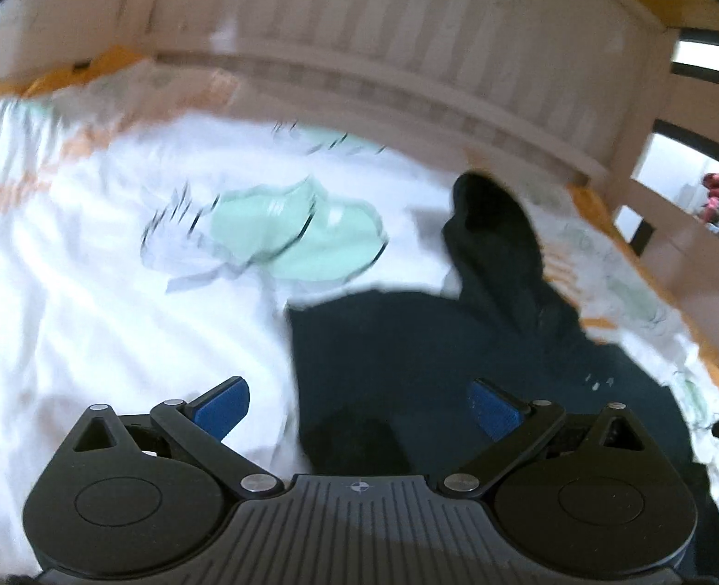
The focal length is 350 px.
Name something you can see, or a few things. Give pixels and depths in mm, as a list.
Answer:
- folded sleeve cuff (481, 201): 454 mm
- pale wooden slatted bed rail (408, 86): 939 mm

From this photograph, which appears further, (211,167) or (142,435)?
(211,167)

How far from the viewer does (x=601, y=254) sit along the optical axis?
0.68m

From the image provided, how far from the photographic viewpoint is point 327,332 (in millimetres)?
237

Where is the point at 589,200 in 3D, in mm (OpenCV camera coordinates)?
(767, -313, 931)

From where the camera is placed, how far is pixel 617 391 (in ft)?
0.93

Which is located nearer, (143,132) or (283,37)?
(143,132)

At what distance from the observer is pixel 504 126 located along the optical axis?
0.98m

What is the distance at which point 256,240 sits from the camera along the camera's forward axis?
33.9 cm

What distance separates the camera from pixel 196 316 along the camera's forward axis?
0.23 meters

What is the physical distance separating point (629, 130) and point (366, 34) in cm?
100.7

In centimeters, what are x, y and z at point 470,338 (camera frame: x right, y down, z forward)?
(9.2, 3.8, 27.1)

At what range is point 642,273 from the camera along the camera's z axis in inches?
25.89

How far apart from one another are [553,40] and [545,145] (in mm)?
407

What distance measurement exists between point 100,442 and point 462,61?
47.73 inches

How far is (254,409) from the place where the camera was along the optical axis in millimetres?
188

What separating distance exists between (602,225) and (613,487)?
3.637 feet

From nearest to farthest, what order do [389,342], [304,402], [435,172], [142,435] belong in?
[142,435], [304,402], [389,342], [435,172]
